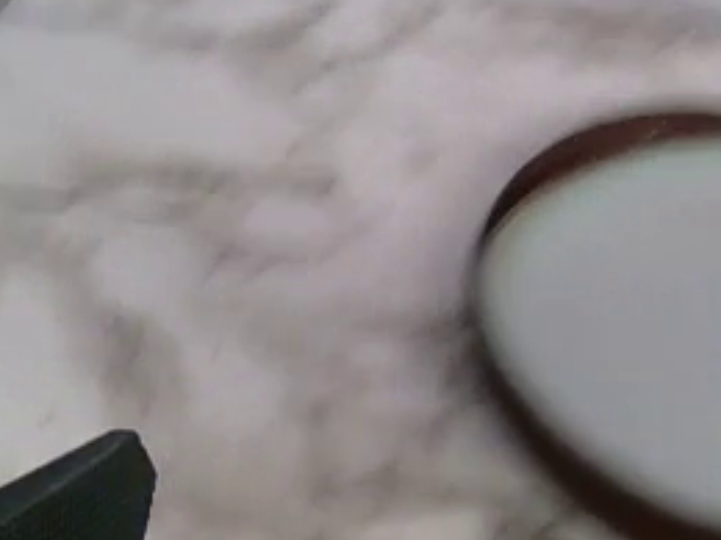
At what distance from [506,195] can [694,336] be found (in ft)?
0.27

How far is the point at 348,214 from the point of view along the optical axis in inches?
16.21

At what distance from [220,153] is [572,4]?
17.8 cm

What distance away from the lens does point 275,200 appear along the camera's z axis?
1.364 feet

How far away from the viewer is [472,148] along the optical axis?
1.424 feet

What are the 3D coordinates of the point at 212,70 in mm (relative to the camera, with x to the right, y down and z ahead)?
(-59, -81, 455)

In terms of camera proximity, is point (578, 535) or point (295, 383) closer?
point (578, 535)

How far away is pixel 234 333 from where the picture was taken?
38.0cm

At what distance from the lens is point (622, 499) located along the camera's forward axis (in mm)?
315

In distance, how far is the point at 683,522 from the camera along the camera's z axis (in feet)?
1.02

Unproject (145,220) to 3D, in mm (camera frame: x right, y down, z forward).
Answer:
(-77, -18, 409)

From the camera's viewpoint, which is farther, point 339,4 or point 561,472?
point 339,4

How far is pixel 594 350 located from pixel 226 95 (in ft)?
0.62

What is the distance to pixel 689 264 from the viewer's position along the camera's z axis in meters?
0.37

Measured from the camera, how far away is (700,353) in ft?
1.16

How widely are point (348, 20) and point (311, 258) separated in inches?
5.11

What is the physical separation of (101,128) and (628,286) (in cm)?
21.1

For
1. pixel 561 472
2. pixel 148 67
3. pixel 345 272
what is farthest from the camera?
pixel 148 67

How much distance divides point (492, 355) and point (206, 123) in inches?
6.42

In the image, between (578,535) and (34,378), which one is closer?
(578,535)

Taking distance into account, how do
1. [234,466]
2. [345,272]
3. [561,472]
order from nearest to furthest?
1. [561,472]
2. [234,466]
3. [345,272]

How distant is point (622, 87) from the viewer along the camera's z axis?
459mm

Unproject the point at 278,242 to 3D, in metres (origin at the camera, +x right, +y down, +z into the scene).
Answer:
(-0.029, -0.010, 0.404)
